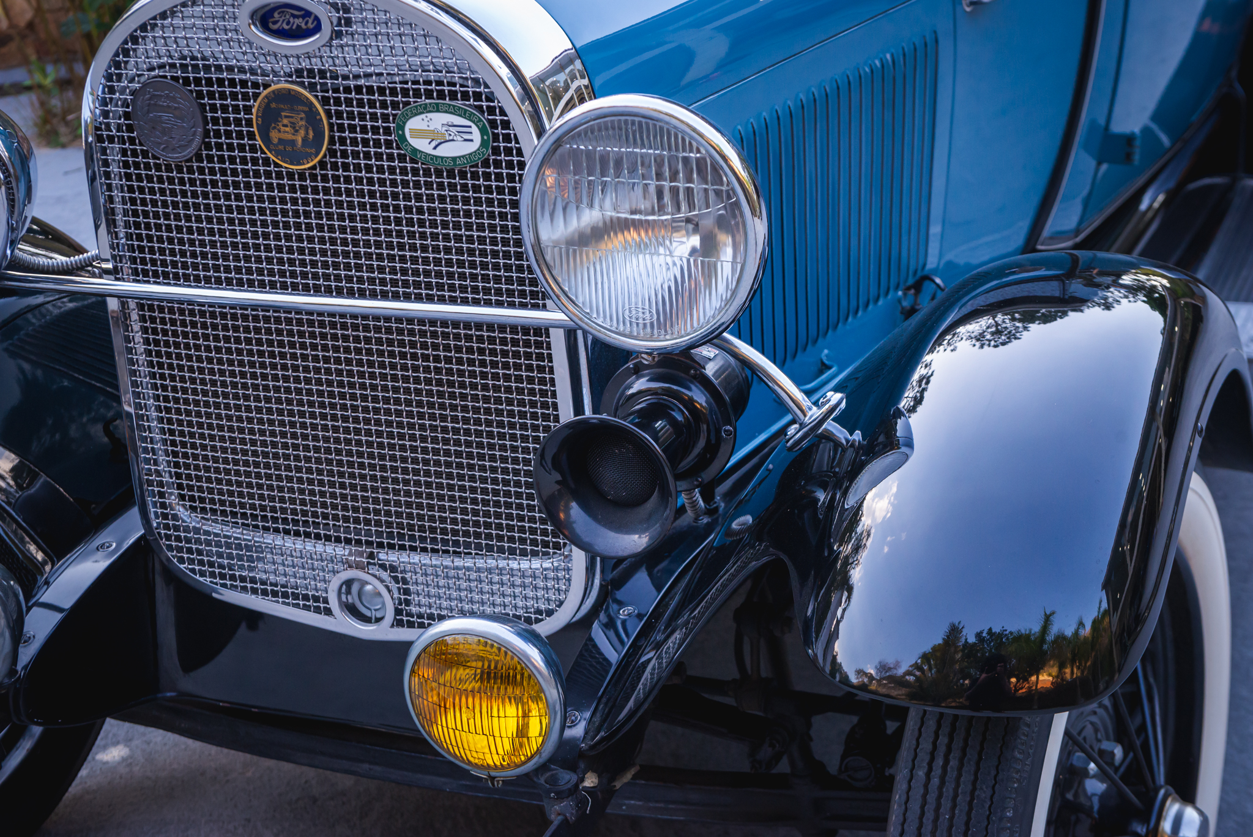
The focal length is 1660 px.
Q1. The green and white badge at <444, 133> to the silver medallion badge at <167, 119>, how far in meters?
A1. 0.28

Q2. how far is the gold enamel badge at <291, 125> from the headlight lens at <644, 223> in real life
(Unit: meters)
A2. 0.38

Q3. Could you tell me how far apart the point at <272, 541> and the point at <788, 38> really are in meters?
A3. 0.77

